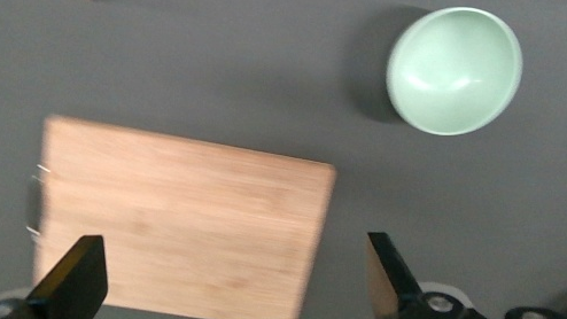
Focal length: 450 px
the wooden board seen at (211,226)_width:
334 millimetres.
